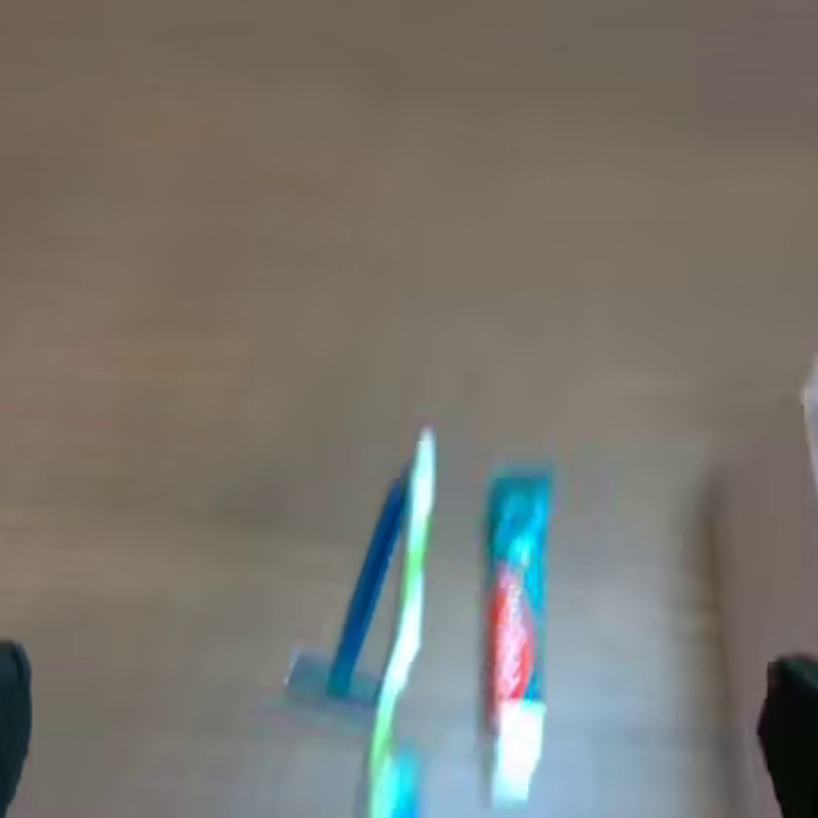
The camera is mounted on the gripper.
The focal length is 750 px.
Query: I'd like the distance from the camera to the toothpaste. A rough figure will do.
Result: About 40 cm.
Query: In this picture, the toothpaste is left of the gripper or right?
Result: Right.
